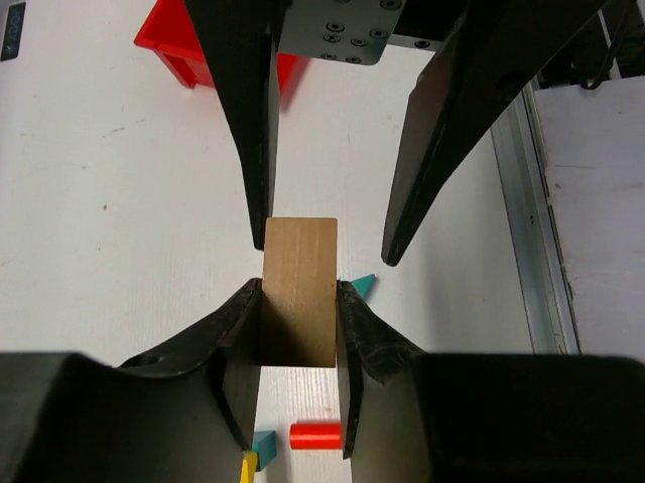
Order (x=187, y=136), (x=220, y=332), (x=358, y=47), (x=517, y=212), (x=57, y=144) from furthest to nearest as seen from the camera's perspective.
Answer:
(x=57, y=144), (x=187, y=136), (x=517, y=212), (x=358, y=47), (x=220, y=332)

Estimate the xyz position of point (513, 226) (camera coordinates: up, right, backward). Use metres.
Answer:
(0.019, 0.205, -0.406)

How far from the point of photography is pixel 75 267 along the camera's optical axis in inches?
19.77

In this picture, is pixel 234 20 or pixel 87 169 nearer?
pixel 234 20

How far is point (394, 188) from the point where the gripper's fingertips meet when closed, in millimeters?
54

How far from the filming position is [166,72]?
547 mm

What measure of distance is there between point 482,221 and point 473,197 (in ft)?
0.09

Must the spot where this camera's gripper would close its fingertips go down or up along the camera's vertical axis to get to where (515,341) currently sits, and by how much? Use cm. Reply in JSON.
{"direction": "down", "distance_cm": 7.7}

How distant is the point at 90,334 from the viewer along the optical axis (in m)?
0.47

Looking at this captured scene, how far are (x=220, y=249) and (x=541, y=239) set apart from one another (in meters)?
0.35

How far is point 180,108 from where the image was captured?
1.727 feet

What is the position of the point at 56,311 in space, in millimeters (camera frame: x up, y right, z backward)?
(-83, -324, -492)

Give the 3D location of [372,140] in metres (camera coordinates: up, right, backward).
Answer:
(0.122, 0.067, -0.458)

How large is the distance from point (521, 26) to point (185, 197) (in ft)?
1.49

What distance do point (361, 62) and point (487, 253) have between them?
303 millimetres

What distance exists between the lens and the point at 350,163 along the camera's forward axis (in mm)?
457

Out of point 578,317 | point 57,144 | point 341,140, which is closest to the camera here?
point 578,317

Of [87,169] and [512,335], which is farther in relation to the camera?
[87,169]

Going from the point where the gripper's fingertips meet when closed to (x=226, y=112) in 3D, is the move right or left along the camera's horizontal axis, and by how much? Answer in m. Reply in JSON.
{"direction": "left", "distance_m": 0.020}

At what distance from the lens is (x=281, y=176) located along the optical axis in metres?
0.47

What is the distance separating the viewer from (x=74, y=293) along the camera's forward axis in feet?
1.62

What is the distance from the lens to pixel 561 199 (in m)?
0.40

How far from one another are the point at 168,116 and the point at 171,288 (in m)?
0.23

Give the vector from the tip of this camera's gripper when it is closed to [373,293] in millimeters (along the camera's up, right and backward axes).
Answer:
(-34, 67, -268)

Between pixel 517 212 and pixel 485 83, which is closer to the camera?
pixel 485 83

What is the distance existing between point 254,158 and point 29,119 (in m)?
0.63

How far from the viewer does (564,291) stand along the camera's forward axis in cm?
38.1
